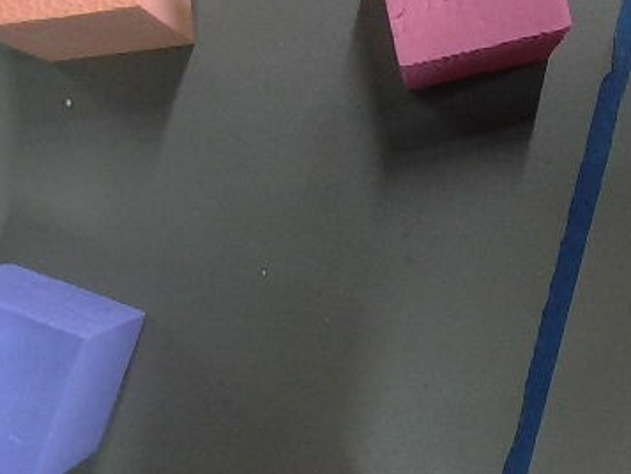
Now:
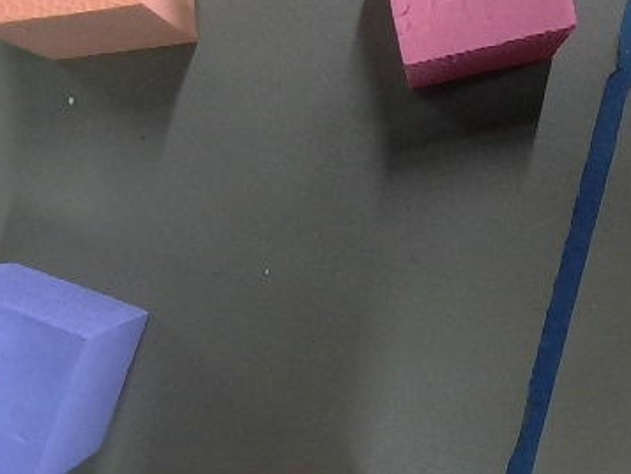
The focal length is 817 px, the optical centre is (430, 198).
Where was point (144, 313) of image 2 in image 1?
[141, 314]
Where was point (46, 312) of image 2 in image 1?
[44, 313]
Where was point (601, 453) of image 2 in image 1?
[597, 453]
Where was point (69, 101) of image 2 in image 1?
[67, 103]
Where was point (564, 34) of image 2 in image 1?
[559, 36]
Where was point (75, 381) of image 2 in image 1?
[72, 381]
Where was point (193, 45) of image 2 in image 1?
[190, 47]
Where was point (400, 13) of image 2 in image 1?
[396, 15]
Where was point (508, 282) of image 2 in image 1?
[504, 282]
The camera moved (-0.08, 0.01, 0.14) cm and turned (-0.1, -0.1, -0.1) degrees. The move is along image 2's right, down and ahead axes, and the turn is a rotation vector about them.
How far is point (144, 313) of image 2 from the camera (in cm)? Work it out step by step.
In image 1: (141, 314)
Lens distortion: small
Without the rotation = (141, 314) rotated by (0.1, 0.1, 0.1) degrees = (142, 312)
Shift in x = 142 - 144 = -2 px, too small to triangulate
Depth by eye: about 32.9 cm
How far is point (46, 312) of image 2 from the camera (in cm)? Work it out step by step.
In image 1: (44, 313)
Lens distortion: small
Without the rotation = (44, 313) rotated by (0.1, 0.1, 0.1) degrees = (46, 311)
Shift in y = 311 - 312 = -1 px, too small to triangulate
Depth by eye: about 28.6 cm
